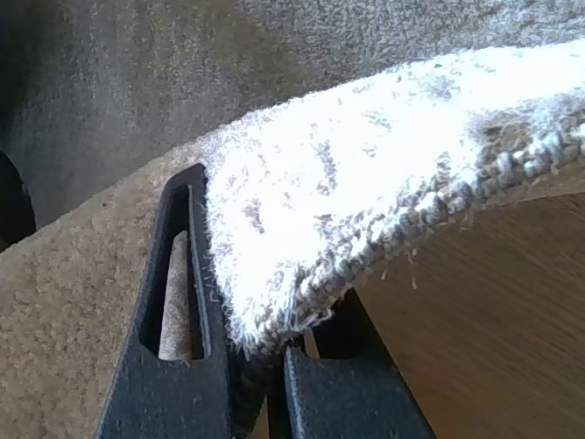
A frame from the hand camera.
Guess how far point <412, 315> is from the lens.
That's 402 mm.
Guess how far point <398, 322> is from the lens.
That's 411 mm.
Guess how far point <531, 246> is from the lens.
That's 327 mm.
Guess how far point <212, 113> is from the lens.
That's 368 mm.
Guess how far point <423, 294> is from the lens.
That's 387 mm.
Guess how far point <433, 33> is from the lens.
That's 265 mm.
